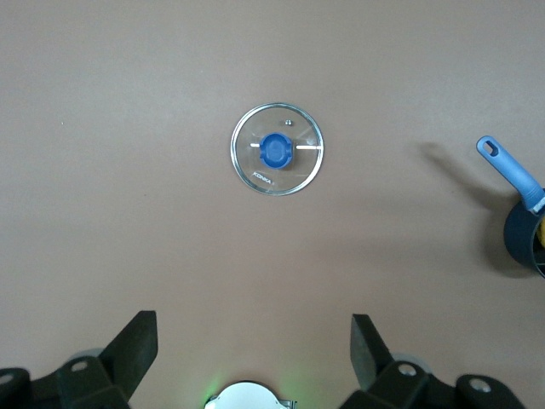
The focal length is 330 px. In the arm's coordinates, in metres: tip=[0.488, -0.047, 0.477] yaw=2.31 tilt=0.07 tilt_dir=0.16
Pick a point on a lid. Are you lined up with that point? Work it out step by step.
Lid: at (277, 142)
Spot straight below the gripper: (279, 203)
Offset right in the picture ≈ 0.000 m
Offset up in the picture ≈ 0.113 m
Picture right, in the arm's axes = (cos(yaw), sin(yaw)) = (cos(2.31), sin(2.31)) = (-0.674, 0.739)
Picture up, in the arm's axes = (-sin(yaw), cos(yaw)) = (-0.739, -0.674)
Move = offset right × picture right + offset up × picture up = 0.000 × (-0.674, 0.739) + 0.113 × (-0.739, -0.674) = (-0.084, -0.076) m
Target = tip + move = (0.488, -0.047) + (-0.084, -0.076) = (0.404, -0.123) m
Length of the move = √((-0.084)² + (-0.076)²) = 0.113 m
Lined up (within 0.02 m)? 0.113 ≥ 0.02, so no
